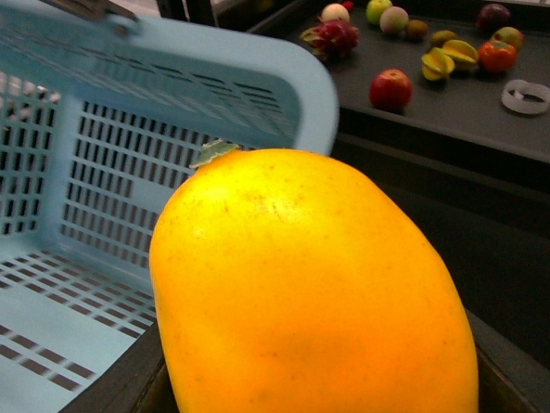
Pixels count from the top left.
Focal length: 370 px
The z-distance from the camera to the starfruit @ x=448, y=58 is 37.1 inches.
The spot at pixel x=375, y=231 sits 2.6 inches from the camera.
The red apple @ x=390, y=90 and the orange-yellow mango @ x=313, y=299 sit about 34.7 inches from each other.
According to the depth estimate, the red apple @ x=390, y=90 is 33.6 inches from the camera.
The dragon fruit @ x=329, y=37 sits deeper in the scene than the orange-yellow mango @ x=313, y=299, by 38.2 inches.
